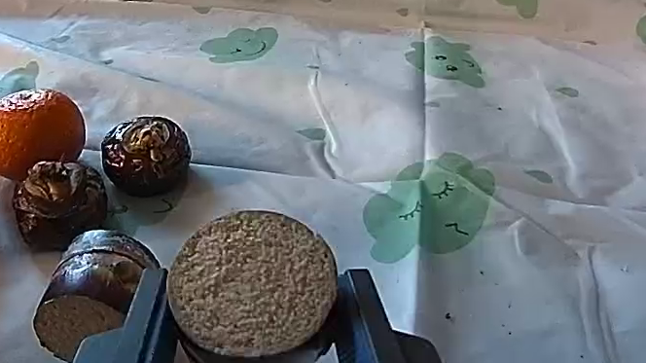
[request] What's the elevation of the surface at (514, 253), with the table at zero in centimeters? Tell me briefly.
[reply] Its height is 0.0 centimetres.
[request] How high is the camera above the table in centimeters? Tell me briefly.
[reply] It's 14.4 centimetres up.
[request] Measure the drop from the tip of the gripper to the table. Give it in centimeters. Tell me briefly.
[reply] The tips are 4.5 centimetres up.
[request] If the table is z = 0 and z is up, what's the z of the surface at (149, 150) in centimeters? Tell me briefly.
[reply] It's 1.7 centimetres up.
